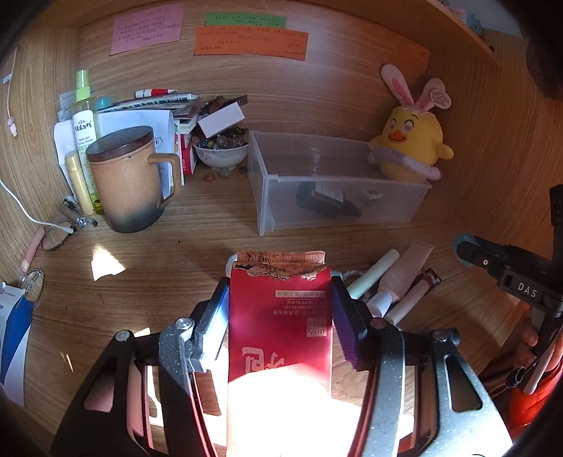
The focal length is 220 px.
**Checking: how far is the lidded brown mug located at (127, 179) from my camera right now? (Unit: centimeters) Round it. Digits only.**
18

**How far does the lidded brown mug located at (127, 179) sit from the torn red packet located at (280, 316)? (Unit: centimeters) Round it. Digits only.**
21

**What's farther from the viewpoint: the spot at pixel (188, 261) or the torn red packet located at (280, 316)?**
spot at pixel (188, 261)

**the depth at the spot at pixel (406, 324)? (Unit: centimeters) Round it. Digits only.**
18

**Q: distance between the spot at pixel (406, 324) and the spot at pixel (279, 87)? (Unit: centimeters) Round it. Digits only.**
43

**How far is the spot at pixel (308, 84) to the spot at pixel (283, 143)? (Unit: centimeters) Round it. Digits only.**
15

**Report the depth value at the spot at pixel (309, 96). (Unit: centimeters) Round it. Digits only.**
38

**How far into the scene is the spot at pixel (229, 280), counting from the camera? (Unit: centimeters) Round it. Digits only.**
11

